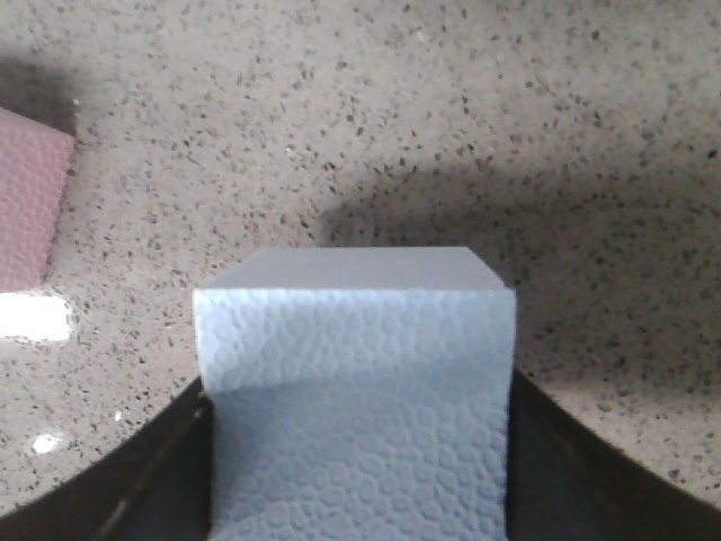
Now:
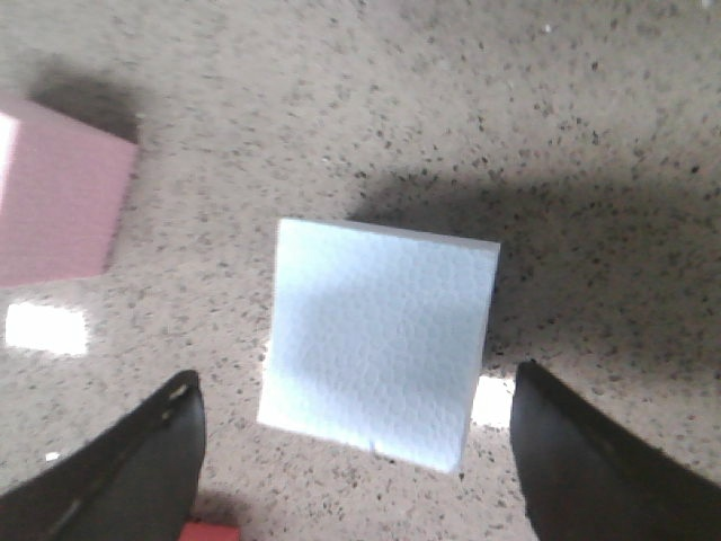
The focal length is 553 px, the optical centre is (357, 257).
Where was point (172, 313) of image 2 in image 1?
[122, 328]
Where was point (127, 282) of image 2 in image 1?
[69, 293]
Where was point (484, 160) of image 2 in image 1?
[470, 147]
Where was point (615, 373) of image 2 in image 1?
[624, 387]
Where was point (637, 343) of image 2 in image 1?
[648, 353]
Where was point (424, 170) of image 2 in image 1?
[401, 160]
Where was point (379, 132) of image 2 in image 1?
[349, 116]
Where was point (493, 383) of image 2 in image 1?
hidden
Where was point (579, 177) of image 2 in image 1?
[579, 165]
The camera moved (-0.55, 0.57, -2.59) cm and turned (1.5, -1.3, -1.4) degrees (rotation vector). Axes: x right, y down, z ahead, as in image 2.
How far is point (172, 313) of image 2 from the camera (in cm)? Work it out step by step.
Same point in image 1: (122, 328)
Lens distortion: small
With the camera's turn undone = (122, 328) rotated by (-1.5, 1.3, 1.4) degrees = (134, 336)
Parallax in x = 134 - 172 = -38 px
Pixels from centre = 134 - 357 = -223 px
Depth = (focal length × move right - pixels from centre × move ahead) / parallax = (553 × (-0.55) - (-223) × (-2.59)) / (-38) = (-304.15 - 577.57) / (-38) = -881.72 / (-38) = 23.2 cm
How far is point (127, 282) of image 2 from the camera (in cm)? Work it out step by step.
Same point in image 1: (69, 293)
Lens distortion: small
With the camera's turn undone = (69, 293) rotated by (-1.5, 1.3, 1.4) degrees = (83, 300)
Parallax in x = 83 - 127 = -44 px
Pixels from centre = 83 - 357 = -274 px
Depth = (focal length × move right - pixels from centre × move ahead) / parallax = (553 × (-0.55) - (-274) × (-2.59)) / (-44) = (-304.15 - 709.66) / (-44) = -1013.81 / (-44) = 23.0 cm
